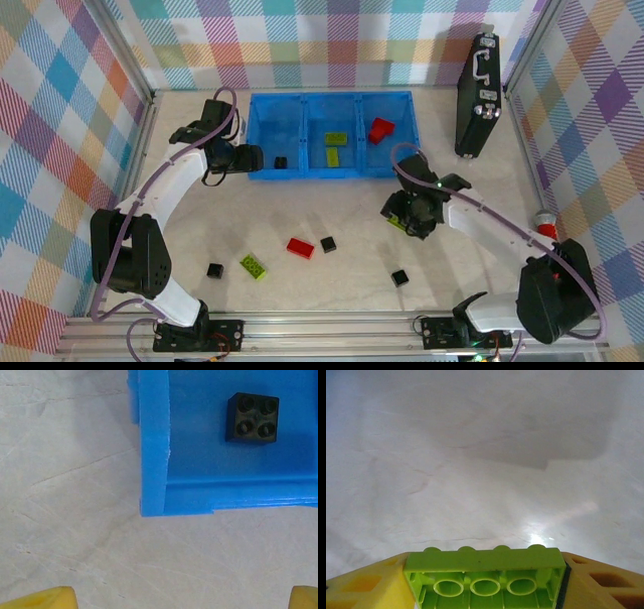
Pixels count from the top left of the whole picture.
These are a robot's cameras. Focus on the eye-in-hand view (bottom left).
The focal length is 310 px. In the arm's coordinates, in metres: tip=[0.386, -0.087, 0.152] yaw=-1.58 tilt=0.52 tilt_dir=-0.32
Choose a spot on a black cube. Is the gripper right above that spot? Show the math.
Black cube: at (252, 417)
Going straight down, the gripper lands at: (149, 543)
Gap right in the picture ≈ 0.068 m
Gap up in the picture ≈ 0.089 m
Picture right, in the arm's axes = (cos(yaw), sin(yaw)) = (cos(-1.58), sin(-1.58)) = (-0.009, -1.000)
Picture up, in the arm's axes = (-sin(yaw), cos(yaw)) = (1.000, -0.009)
Move = gap right * picture right + gap up * picture up = 0.068 * (-0.009, -1.000) + 0.089 * (1.000, -0.009) = (0.088, -0.069) m
Target = tip + move = (0.386, -0.087) + (0.088, -0.069) = (0.474, -0.156) m
Length of the move = sqrt(0.088^2 + (-0.069)^2) = 0.112 m
Lined up (within 0.02 m)? 0.112 >= 0.02, so no
